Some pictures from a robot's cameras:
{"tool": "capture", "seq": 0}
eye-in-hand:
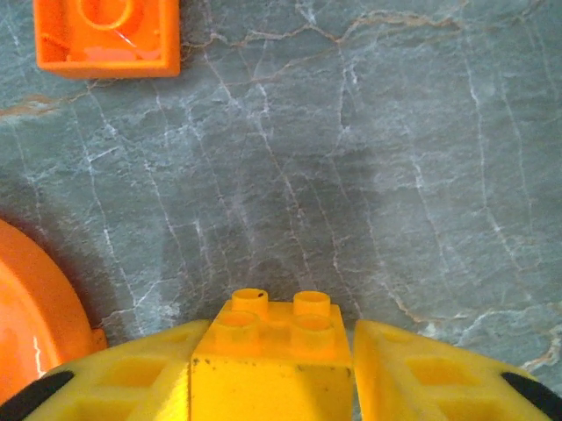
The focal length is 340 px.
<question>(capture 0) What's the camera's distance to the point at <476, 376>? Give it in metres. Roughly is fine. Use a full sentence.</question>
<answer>Looking through the camera, the point at <476, 376> is about 0.06 m away.</answer>
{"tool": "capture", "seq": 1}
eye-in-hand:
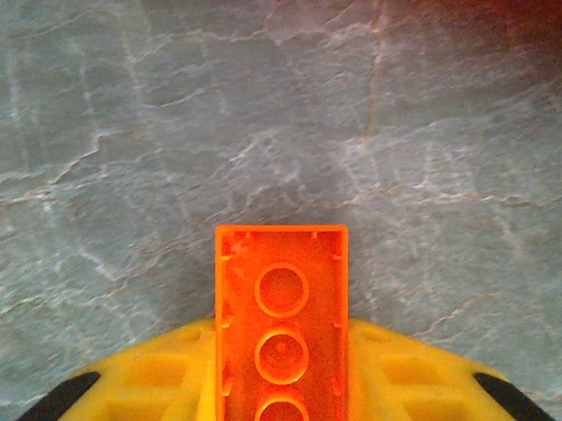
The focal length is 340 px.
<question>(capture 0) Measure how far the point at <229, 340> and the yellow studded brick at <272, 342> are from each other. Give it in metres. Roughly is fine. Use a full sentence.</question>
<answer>The point at <229, 340> and the yellow studded brick at <272, 342> sit about 0.01 m from each other.</answer>
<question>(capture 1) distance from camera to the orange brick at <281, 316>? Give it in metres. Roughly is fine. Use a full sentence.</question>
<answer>Looking through the camera, the orange brick at <281, 316> is about 0.08 m away.</answer>
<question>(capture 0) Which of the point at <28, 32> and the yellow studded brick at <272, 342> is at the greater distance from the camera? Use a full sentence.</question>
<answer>Between the point at <28, 32> and the yellow studded brick at <272, 342>, the greater distance from the camera belongs to the point at <28, 32>.</answer>
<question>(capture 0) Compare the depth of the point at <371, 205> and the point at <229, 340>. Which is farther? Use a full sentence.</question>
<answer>Looking at the point at <371, 205> and the point at <229, 340>, the one further back is the point at <371, 205>.</answer>
